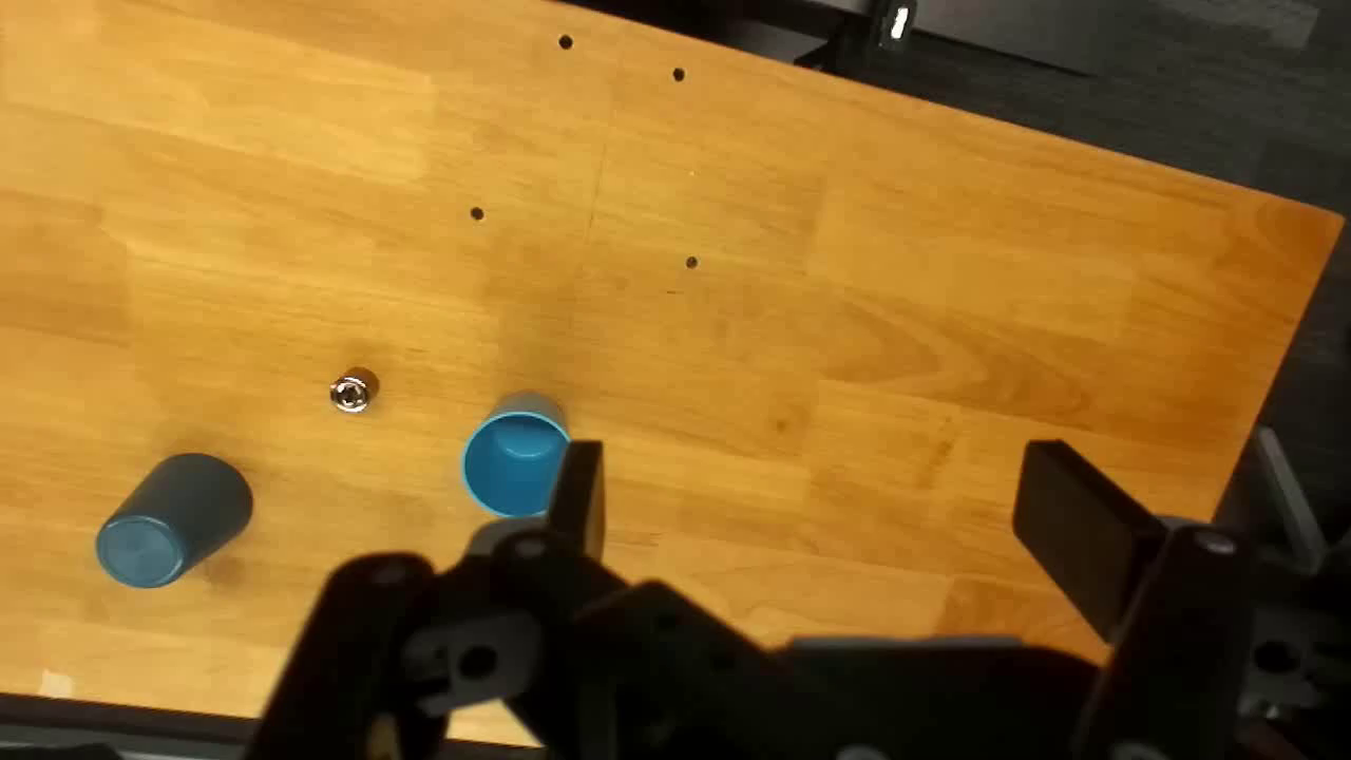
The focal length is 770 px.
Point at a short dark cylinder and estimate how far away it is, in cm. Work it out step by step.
Pixel: (185, 510)
Opposite edges: (143, 480), (200, 560)
Size in the image = sqrt((200 - 143)^2 + (560 - 480)^2) = 98 px
Actual size: about 7.2 cm
Distance from the camera = focal length * actual size / size in the image = 770 * 7.2 / 98 = 56.6 cm
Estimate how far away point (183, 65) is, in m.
0.517
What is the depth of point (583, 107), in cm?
54.7
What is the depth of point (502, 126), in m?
0.545
